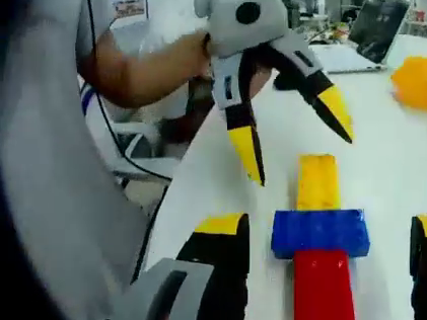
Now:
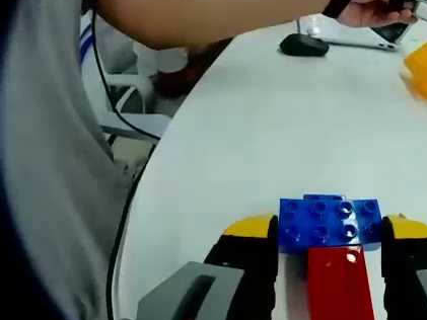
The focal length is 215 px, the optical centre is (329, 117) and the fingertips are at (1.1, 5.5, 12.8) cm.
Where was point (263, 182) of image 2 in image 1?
[268, 206]
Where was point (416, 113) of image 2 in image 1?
[407, 125]
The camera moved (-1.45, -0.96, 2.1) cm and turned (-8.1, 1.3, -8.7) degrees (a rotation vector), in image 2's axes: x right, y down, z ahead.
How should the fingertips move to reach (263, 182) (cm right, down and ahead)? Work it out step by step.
In image 1: (268, 206)
Lens distortion: too large to triangulate
Estimated depth ≈ 17.5 cm
Right of the camera ≈ -5.8 cm
Down from the camera ≈ 5.8 cm
Offset = (right, down, depth) - fingertips = (-5.8, 5.8, 17.5) - (1.1, 5.5, 12.8) = (-6.9, 0.3, 4.7) cm
Between the fingers? no
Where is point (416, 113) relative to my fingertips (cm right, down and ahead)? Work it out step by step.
In image 1: (407, 125)
Lens distortion: too large to triangulate
Estimated depth ≈ 30.1 cm
Right of the camera ≈ 12.9 cm
Down from the camera ≈ -0.5 cm
Offset = (right, down, depth) - fingertips = (12.9, -0.5, 30.1) - (1.1, 5.5, 12.8) = (11.8, -6.0, 17.3) cm
Between the fingers? no
